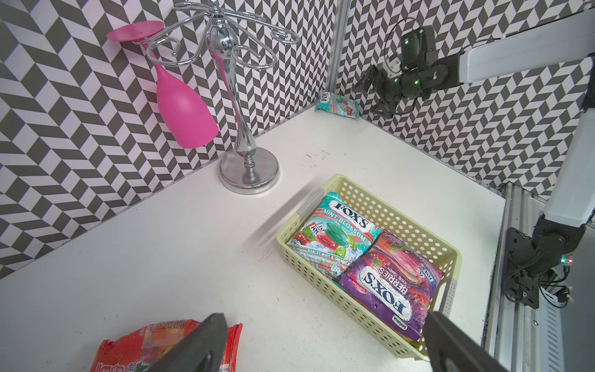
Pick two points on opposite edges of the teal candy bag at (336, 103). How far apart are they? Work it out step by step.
Real size ≈ 14.7 cm
Endpoints: (318, 99), (358, 109)
Apparent size = √((358 − 318)² + (109 − 99)²) = 41 px
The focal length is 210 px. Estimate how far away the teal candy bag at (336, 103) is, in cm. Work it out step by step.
Distance from the camera = focal length × real size / apparent size = 210 × 14.7 / 41 = 75.3 cm
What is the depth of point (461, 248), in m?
0.496
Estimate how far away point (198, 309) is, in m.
0.348
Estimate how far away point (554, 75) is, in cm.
49.6
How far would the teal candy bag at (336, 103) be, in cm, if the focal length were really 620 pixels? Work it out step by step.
Distance from the camera = focal length × real size / apparent size = 620 × 14.7 / 41 = 222.3 cm
